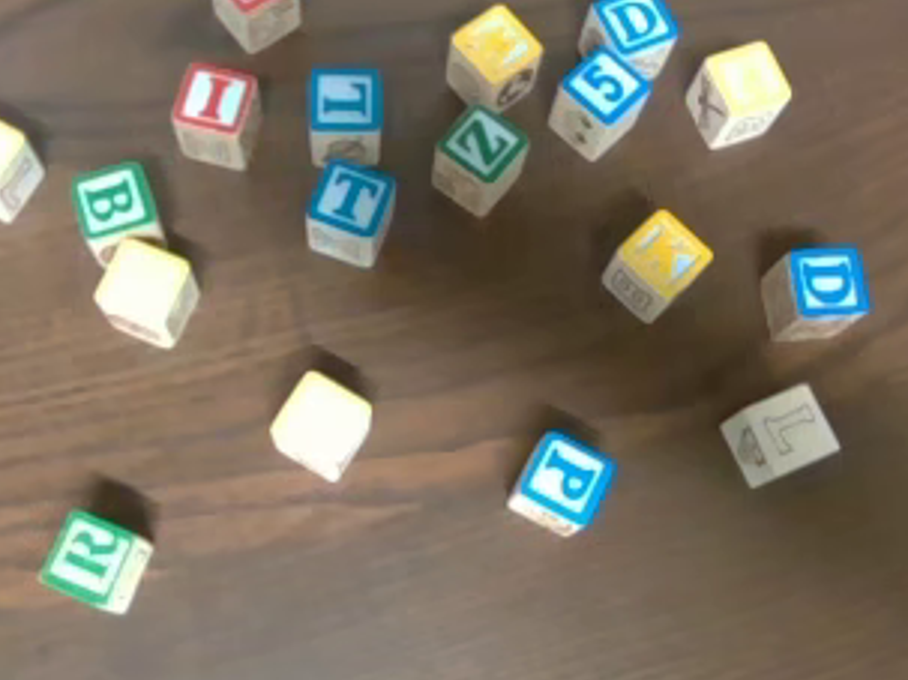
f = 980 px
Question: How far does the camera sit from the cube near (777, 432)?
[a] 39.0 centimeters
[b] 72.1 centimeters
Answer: [a] 39.0 centimeters

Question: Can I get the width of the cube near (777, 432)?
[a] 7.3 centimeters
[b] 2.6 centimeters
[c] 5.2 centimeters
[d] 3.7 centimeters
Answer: [d] 3.7 centimeters

